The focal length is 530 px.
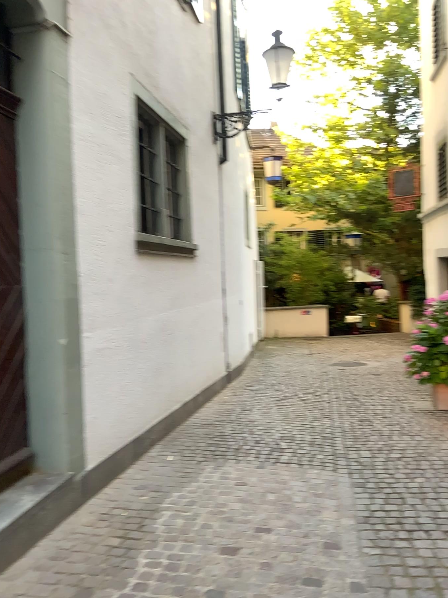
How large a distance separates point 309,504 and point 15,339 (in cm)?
205

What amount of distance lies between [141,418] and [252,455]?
3.30ft

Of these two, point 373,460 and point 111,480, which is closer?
point 111,480

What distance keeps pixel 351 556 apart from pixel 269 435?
2.21m

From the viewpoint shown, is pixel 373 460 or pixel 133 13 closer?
pixel 373 460

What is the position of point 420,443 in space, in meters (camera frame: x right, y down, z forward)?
(1.68, 1.23, 4.55)

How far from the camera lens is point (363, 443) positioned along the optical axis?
4.60 meters

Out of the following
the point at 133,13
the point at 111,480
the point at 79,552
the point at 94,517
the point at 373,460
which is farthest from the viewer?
the point at 133,13

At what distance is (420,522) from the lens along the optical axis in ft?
9.92

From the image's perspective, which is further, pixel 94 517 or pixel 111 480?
pixel 111 480

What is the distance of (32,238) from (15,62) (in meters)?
1.04

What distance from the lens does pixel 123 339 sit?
4237mm

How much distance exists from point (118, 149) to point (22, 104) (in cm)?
118

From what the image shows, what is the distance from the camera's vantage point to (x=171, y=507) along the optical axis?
128 inches

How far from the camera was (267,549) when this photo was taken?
2.74 metres

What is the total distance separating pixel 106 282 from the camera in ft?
12.9

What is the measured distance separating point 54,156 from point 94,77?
94cm

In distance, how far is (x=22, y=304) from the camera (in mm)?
3186

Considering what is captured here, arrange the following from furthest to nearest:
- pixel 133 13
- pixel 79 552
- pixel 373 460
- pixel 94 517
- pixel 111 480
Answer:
1. pixel 133 13
2. pixel 373 460
3. pixel 111 480
4. pixel 94 517
5. pixel 79 552

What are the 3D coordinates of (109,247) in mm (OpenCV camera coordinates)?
(-872, -388, 4004)

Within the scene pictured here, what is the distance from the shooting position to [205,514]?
315cm

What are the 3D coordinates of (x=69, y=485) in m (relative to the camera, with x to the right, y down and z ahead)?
(-0.94, 1.13, 3.25)

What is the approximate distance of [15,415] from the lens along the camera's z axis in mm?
3134
